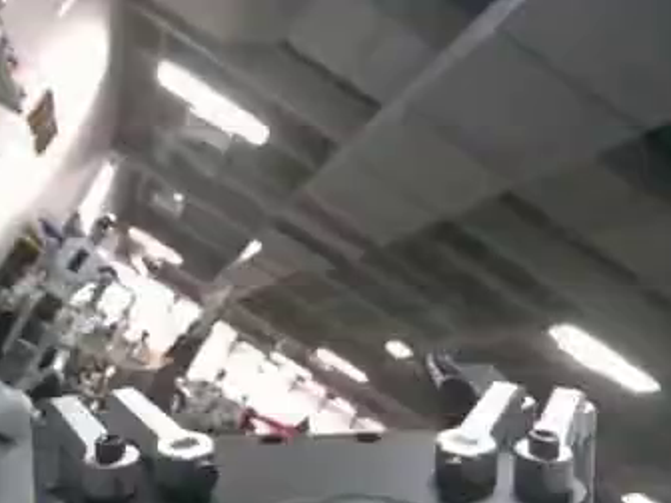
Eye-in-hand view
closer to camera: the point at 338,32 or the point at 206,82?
The nearer one is the point at 338,32.

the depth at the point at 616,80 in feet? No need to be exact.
Looks like 12 feet.

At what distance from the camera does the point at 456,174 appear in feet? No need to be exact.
I'd estimate 17 feet.

